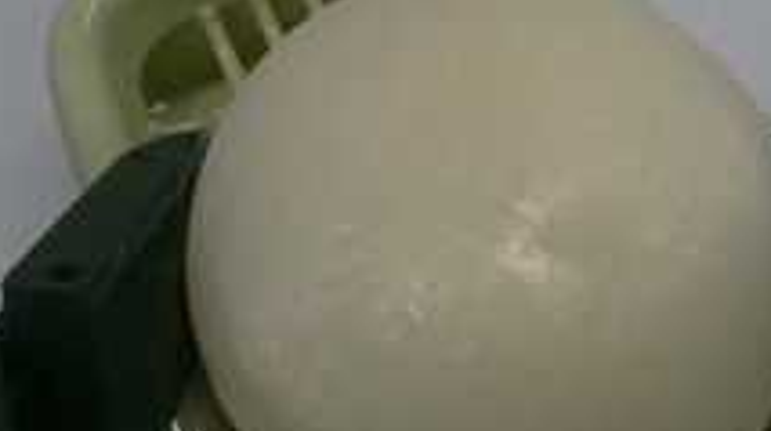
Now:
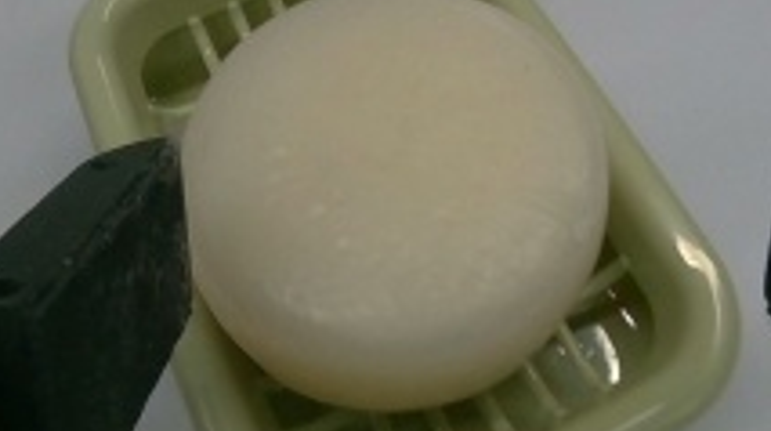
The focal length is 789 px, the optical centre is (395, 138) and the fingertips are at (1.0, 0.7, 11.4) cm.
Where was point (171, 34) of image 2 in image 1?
[179, 28]
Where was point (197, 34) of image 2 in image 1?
[210, 28]
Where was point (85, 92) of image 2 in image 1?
[63, 97]
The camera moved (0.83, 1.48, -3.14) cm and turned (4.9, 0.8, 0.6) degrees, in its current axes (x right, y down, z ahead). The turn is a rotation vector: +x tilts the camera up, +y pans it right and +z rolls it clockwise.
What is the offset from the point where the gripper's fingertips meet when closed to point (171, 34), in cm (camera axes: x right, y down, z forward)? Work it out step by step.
In image 1: (179, 28)
Lens distortion: small
Corrected for the turn = (179, 28) rotated by (-4.9, -0.8, -0.6) degrees = (168, 98)
Disparity in y = 98 − 34 = 64 px
Pixels from centre = 98 − 138 = -40 px
Depth = (focal length × move down − pixels from centre × move ahead) ÷ disparity = (789 × 1.48 − (-40) × (-3.14)) ÷ 64 = (1167.72 − 125.6) ÷ 64 = 1042.12 ÷ 64 = 16.3 cm
Right of the camera = (x − centre x) × depth ÷ focal length = (171 − 395) × 16.3 ÷ 789 = -4.6 cm
Down from the camera = (y − centre y) × depth ÷ focal length = (34 − 138) × 16.3 ÷ 789 = -2.1 cm
Offset = (right, down, depth) − fingertips = (-4.6, -2.1, 16.3) − (1.0, 0.7, 11.4) = (-5.6, -2.8, 4.9) cm
Is that point where the fingertips would close? no
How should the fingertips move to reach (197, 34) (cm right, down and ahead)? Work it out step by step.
In image 1: (210, 28)
Lens distortion: small
Corrected for the turn = (210, 28) rotated by (-4.9, -0.8, -0.6) degrees = (199, 98)
Disparity in y = 98 − 34 = 64 px
Pixels from centre = 98 − 138 = -40 px
Depth = (focal length × move down − pixels from centre × move ahead) ÷ disparity = (789 × 1.48 − (-40) × (-3.14)) ÷ 64 = (1167.72 − 125.6) ÷ 64 = 1042.12 ÷ 64 = 16.3 cm
Right of the camera = (x − centre x) × depth ÷ focal length = (197 − 395) × 16.3 ÷ 789 = -4.1 cm
Down from the camera = (y − centre y) × depth ÷ focal length = (34 − 138) × 16.3 ÷ 789 = -2.1 cm
Offset = (right, down, depth) − fingertips = (-4.1, -2.1, 16.3) − (1.0, 0.7, 11.4) = (-5.1, -2.8, 4.9) cm
Is that point where the fingertips would close? no
